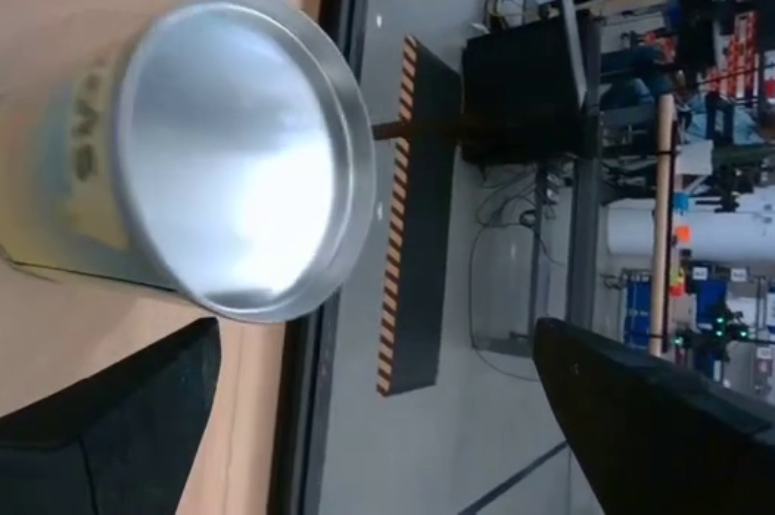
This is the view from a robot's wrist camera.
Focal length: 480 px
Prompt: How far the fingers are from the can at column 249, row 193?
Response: 1.7 in

